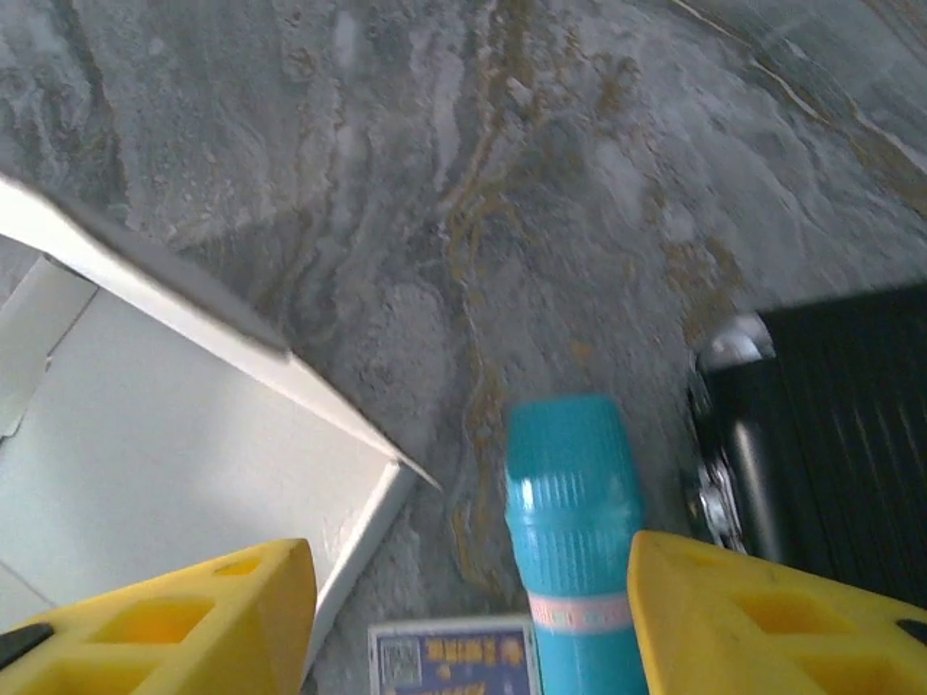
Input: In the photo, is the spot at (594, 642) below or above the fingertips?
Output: Below.
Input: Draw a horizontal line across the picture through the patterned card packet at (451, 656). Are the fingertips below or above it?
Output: Above.
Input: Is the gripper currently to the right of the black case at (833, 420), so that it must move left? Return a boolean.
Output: False
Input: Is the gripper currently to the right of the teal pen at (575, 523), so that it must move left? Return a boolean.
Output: False
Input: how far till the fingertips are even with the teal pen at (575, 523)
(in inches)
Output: 2.4 in.
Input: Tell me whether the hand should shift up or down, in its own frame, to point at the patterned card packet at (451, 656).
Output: Down.
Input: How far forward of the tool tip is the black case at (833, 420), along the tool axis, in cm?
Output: 5.1 cm.
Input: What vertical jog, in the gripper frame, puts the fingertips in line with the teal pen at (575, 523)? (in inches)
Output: 1.9 in down.
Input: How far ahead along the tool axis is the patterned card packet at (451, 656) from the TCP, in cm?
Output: 6.0 cm.
